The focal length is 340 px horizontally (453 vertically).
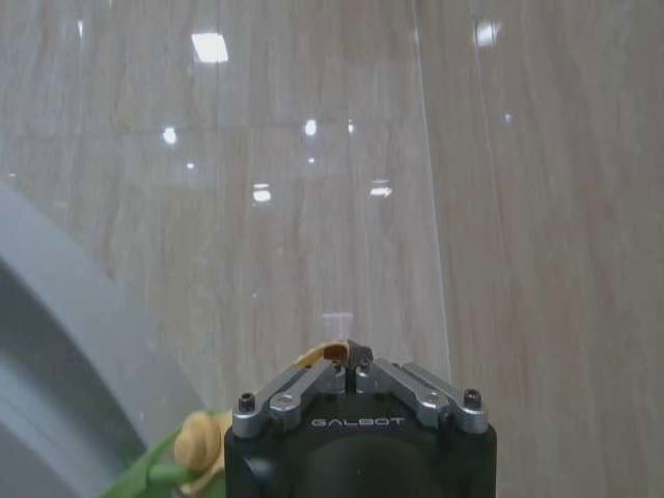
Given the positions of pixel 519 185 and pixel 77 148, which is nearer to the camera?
pixel 519 185

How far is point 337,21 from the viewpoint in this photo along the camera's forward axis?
823mm

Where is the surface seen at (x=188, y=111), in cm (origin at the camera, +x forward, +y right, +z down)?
(77.2, -34.5, -24.5)

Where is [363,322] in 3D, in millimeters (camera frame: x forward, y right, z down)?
(704, 56, 110)

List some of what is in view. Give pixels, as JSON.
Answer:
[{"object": "lid", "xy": [61, 343]}]

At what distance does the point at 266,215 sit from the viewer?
736 millimetres

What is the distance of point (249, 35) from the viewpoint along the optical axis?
0.811m

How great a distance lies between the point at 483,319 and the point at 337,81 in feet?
1.706

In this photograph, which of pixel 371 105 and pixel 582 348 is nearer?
pixel 582 348

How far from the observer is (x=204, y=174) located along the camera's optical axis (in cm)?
74.5

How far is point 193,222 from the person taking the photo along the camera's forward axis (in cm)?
72.2

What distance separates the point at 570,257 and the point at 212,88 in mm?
752

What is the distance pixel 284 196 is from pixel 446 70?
38.8cm

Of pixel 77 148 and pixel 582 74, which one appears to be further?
pixel 77 148

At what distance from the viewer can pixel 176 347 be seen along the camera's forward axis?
2.205 ft

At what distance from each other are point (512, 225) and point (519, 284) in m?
0.062

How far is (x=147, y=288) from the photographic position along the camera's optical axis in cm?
68.7

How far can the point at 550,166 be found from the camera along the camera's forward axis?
0.382 m
